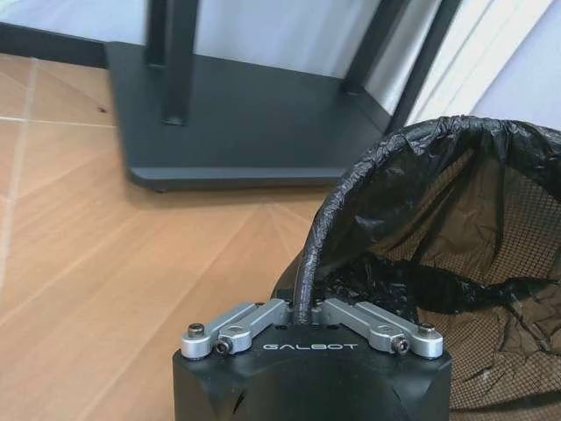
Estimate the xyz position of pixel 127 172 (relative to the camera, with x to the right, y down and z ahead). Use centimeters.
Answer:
(-22.2, -6.1, 49.7)

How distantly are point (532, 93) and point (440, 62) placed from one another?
312 millimetres

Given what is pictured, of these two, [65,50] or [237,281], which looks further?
[65,50]

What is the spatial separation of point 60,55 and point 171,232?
52.6cm

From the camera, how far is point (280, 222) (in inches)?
25.22

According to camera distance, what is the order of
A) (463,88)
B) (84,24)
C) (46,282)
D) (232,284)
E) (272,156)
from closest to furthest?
(46,282) → (232,284) → (272,156) → (84,24) → (463,88)

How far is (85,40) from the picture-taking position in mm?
746

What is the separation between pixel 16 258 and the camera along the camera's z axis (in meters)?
0.44

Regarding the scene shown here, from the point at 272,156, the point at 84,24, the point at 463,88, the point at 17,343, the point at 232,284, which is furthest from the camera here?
the point at 463,88

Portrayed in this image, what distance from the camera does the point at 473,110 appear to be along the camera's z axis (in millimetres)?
1149

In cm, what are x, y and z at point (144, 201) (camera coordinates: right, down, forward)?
(-22.7, -2.3, 57.2)

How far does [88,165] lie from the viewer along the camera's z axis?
1.924 feet

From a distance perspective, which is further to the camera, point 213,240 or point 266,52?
point 266,52

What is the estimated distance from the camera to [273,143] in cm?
66.1

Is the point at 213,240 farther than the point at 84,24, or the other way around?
the point at 84,24

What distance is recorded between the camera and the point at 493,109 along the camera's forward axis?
110.0 centimetres

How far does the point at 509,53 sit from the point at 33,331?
1.28 m

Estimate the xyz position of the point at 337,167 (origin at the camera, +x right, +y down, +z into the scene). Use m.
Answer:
(0.108, -0.094, 0.678)

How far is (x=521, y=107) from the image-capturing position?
103.1 centimetres

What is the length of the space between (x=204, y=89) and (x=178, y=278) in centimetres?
41.6

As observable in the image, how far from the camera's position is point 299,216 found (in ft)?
2.19

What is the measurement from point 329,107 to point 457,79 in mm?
454

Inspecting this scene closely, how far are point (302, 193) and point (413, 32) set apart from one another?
534 millimetres
